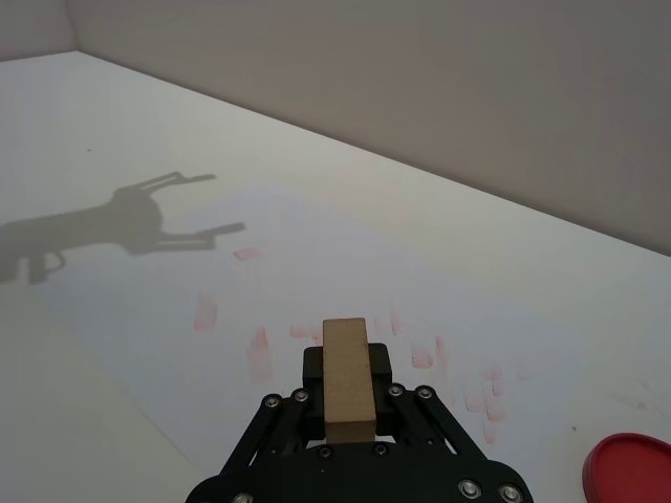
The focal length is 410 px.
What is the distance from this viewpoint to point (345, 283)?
0.282 m

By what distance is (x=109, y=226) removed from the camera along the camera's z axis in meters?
0.317

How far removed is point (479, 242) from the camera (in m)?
0.325

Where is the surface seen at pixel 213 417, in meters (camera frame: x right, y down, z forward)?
(-0.063, 0.085, 0.210)

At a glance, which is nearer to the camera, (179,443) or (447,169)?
(179,443)

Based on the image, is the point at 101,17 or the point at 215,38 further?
the point at 101,17

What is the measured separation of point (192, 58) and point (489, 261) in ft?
1.555

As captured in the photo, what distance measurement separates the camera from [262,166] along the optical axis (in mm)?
405

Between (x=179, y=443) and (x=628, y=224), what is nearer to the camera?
(x=179, y=443)

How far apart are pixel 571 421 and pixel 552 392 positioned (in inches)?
0.69

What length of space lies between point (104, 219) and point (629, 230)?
17.57 inches

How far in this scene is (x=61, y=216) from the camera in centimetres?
32.4

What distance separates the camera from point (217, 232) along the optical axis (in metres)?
0.320

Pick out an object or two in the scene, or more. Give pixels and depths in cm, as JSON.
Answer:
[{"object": "red disc", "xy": [628, 472], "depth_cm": 18.8}]

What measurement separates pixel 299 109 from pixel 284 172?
0.431 feet

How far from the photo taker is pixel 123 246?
0.300 metres

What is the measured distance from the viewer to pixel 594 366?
0.244 meters

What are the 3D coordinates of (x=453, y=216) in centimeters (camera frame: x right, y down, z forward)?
(9.9, -3.0, 35.0)
